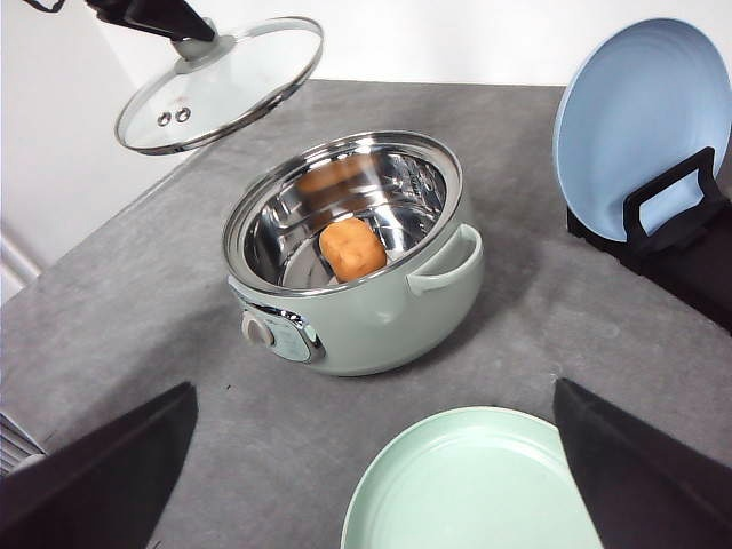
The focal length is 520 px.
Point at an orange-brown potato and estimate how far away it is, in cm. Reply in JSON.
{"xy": [351, 248], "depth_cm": 50.1}
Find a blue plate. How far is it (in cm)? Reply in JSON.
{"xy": [649, 100], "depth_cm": 49.6}
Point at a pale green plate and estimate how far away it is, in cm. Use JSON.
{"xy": [474, 477], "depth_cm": 40.3}
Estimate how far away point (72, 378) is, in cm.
63.1
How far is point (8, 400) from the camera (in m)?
0.64
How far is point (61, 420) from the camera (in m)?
0.59
